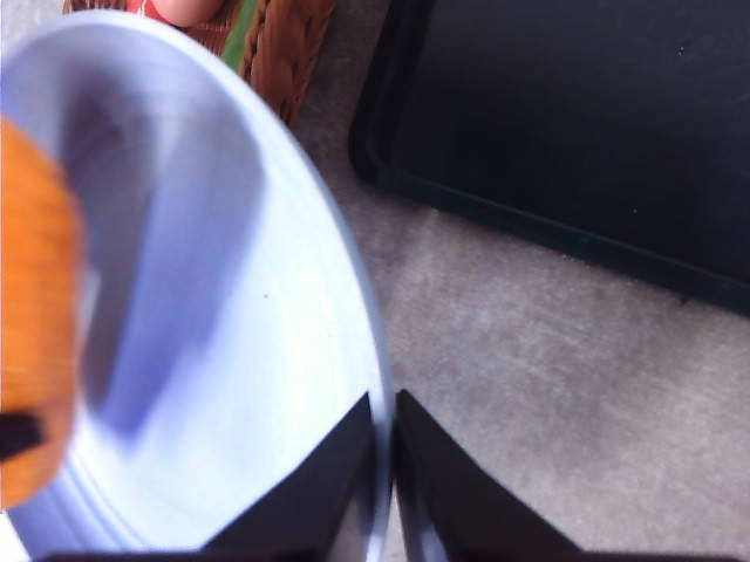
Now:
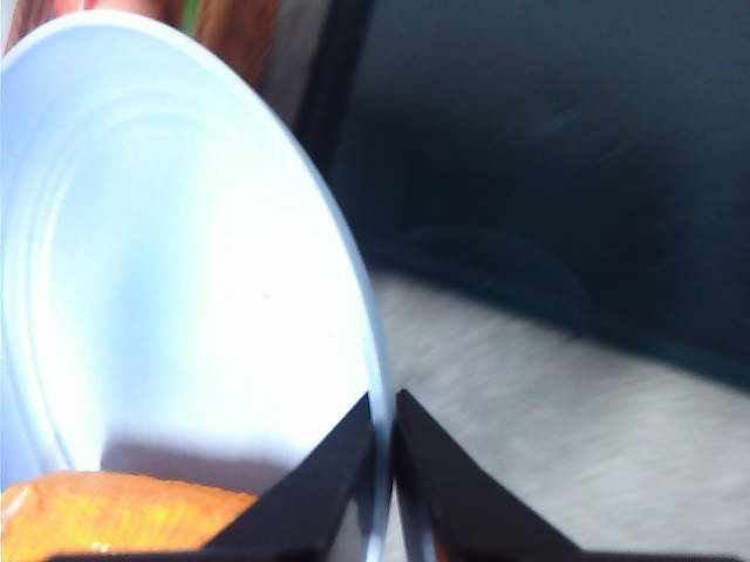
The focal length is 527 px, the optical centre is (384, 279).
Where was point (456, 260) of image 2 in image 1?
[558, 211]
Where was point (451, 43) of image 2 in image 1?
out of view
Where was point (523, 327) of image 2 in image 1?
[632, 288]
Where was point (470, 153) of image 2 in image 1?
[583, 91]
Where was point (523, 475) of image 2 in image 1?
[619, 448]
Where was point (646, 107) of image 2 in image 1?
out of view
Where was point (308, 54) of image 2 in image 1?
out of view
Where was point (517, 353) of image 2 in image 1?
[623, 316]
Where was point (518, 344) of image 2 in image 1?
[625, 307]
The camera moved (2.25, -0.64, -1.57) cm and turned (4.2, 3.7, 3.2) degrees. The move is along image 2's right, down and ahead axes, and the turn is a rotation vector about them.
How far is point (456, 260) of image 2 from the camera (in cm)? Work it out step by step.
In image 1: (558, 211)
Lens distortion: small
With the camera's turn undone = (558, 211) rotated by (-4.2, -3.7, -3.2) degrees = (517, 242)
Shift in x = 517 - 456 = 61 px
Pixels from centre = 517 - 384 = 133 px
Depth = (focal length * move right - pixels from centre * move ahead) / shift = (527 * 2.25 - 133 * (-1.57)) / 61 = (1185.75 - (-208.81)) / 61 = 1394.56 / 61 = 22.9 cm
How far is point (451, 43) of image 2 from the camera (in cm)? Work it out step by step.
In image 1: out of view, so can't triangulate
Depth by eye: about 24.2 cm
